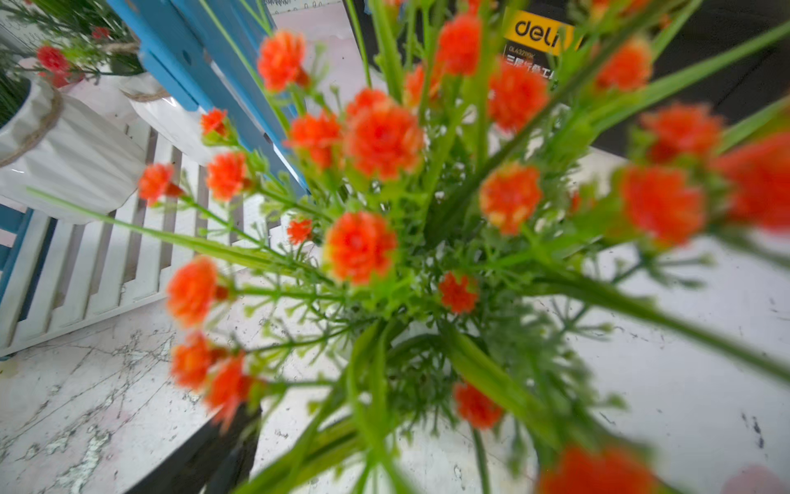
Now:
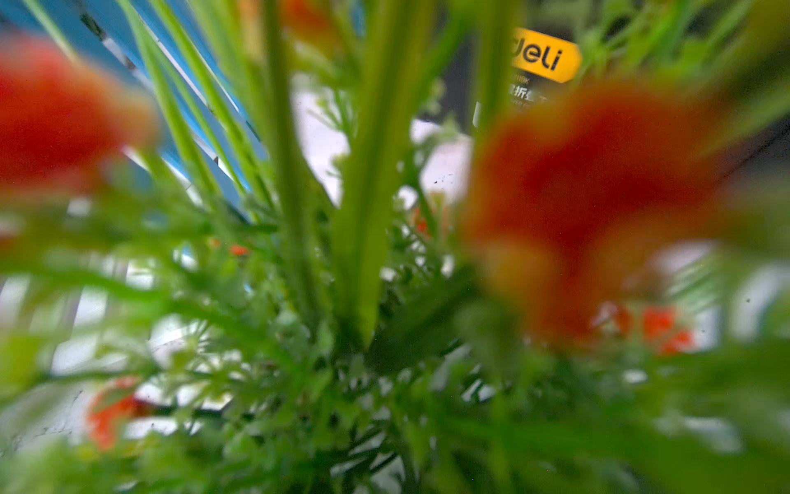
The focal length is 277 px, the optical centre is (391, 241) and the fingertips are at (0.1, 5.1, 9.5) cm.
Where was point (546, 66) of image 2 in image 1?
[548, 43]
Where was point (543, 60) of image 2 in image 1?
[545, 39]
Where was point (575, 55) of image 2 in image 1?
[569, 36]
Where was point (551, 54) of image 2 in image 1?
[552, 34]
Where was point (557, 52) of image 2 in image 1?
[556, 32]
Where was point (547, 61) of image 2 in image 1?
[548, 40]
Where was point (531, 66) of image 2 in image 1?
[536, 44]
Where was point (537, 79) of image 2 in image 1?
[541, 54]
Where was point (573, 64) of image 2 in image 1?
[567, 43]
